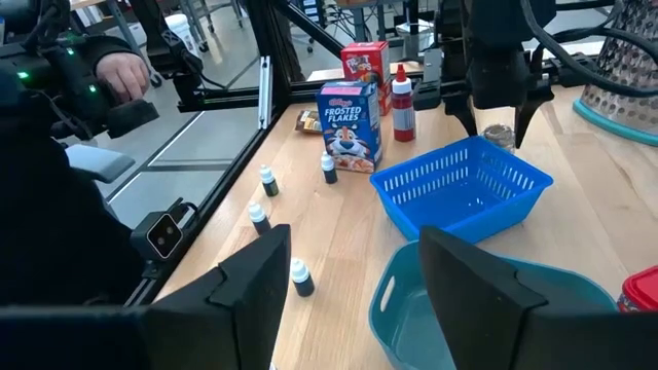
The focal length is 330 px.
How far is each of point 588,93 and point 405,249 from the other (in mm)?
423

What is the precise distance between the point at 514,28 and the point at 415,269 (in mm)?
221

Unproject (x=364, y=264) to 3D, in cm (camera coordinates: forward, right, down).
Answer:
(36.0, 4.0, 8.7)

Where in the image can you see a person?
(51,216)

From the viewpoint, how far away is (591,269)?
30.6 cm

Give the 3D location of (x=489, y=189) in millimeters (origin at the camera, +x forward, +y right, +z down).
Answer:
(409, 200, 7)

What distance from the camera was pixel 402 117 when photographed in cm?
50.7

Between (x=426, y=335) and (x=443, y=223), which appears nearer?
(x=426, y=335)

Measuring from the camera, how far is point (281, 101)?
726 millimetres

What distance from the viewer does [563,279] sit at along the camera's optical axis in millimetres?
246

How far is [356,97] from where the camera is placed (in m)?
0.419

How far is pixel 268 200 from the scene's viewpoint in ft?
1.580

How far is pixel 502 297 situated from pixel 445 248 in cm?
2.4

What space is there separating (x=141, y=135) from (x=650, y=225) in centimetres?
326.0

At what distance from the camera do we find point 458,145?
41.0 cm

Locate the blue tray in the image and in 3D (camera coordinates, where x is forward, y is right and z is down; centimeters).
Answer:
(464, 195), at (41.1, 16.9, 1.5)

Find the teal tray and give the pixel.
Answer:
(432, 307)

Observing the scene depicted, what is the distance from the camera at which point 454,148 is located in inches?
16.16

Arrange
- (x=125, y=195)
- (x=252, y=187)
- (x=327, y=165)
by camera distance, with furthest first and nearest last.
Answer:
(x=125, y=195), (x=252, y=187), (x=327, y=165)

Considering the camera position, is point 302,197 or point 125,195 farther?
point 125,195
